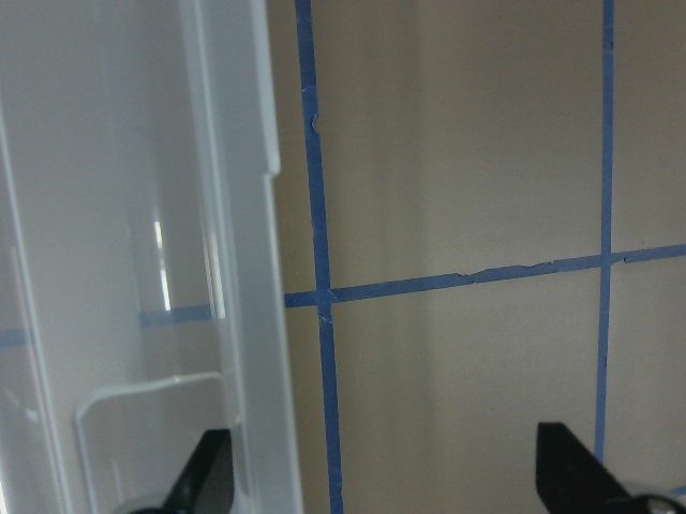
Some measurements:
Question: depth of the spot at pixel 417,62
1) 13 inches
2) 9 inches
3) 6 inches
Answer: 1)

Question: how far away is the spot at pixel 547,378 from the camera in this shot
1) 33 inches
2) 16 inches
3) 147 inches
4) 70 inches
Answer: 2)

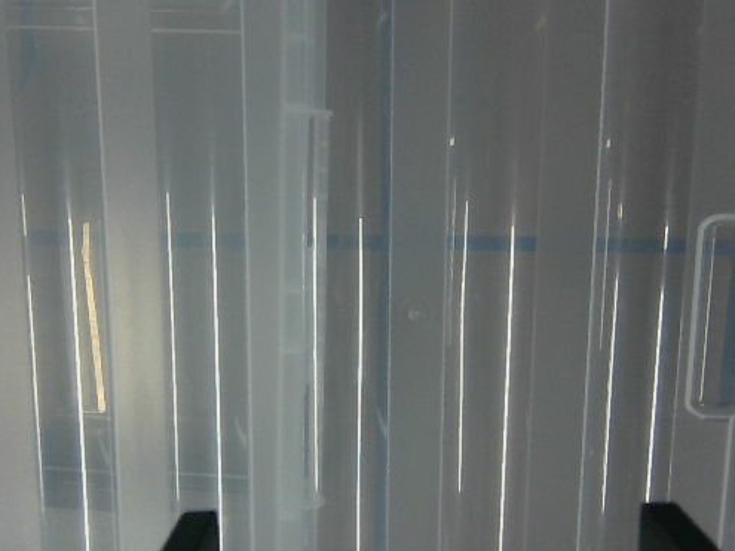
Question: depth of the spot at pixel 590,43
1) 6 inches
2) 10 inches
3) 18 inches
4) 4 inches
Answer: 3)

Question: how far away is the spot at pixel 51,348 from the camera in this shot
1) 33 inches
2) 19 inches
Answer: 2)

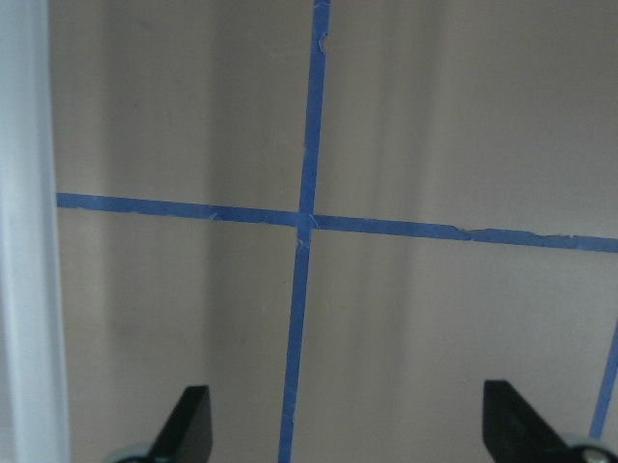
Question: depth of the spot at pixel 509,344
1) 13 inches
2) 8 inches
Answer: 1)

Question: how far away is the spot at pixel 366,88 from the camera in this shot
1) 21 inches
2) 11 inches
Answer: 2)

